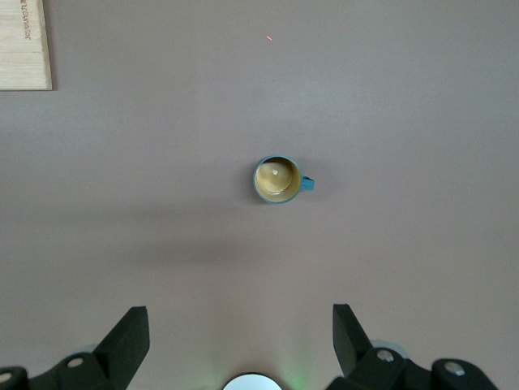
Q1. For the next grasp on the handle at <306, 183>, shift left or shift right? Answer in a sentence.
A1. It's right for the handle at <306, 183>.

Q2. The handle at <306, 183>: how far in front of the fingers, along the direction the hand points? Answer in a sentence.
A2. That'd be 42.0 centimetres.

Q3. In camera terms, does the TCP go up or down to point at the handle at <306, 183>? Tell me briefly.
A3. Up, toward the handle at <306, 183>.

